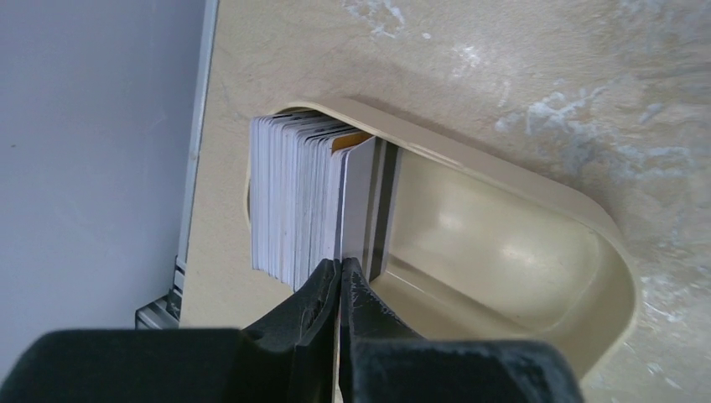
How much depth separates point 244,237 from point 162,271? About 11.9 cm.
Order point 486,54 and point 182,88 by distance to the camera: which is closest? Point 486,54.
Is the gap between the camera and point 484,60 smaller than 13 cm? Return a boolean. False
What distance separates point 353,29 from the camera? About 19.0 cm.
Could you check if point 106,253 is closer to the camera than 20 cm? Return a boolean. False
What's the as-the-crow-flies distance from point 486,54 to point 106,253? About 35.2 cm.
